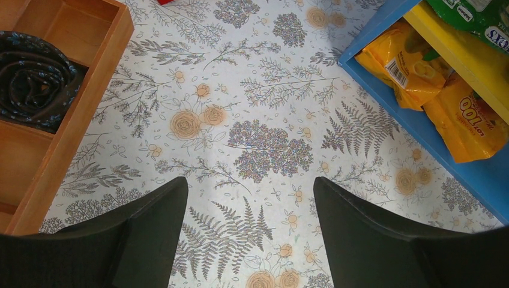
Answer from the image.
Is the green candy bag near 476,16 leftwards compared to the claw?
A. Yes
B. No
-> B
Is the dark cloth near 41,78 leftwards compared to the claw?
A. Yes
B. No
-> A
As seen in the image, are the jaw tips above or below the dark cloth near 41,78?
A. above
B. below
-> B
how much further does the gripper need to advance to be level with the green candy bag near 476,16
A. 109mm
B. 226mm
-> B
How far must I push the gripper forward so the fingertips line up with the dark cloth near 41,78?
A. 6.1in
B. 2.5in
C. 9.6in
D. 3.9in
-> A
